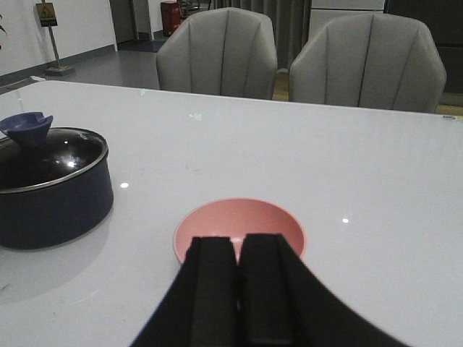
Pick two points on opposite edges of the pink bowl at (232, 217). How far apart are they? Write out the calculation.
Actual size ≈ 13.6 cm
Edge pixels: (175, 231), (300, 225)
Size in the image = sqrt((300 - 175)^2 + (231 - 225)^2) = 125 px
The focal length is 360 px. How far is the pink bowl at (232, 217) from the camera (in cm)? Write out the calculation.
Depth = focal length * actual size / size in the image = 360 * 13.6 / 125 = 39.2 cm
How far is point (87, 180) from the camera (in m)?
0.429
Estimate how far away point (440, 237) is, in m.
0.450
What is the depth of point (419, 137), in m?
0.711
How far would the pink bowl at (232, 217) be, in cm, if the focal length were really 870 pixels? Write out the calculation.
Depth = focal length * actual size / size in the image = 870 * 13.6 / 125 = 94.7 cm
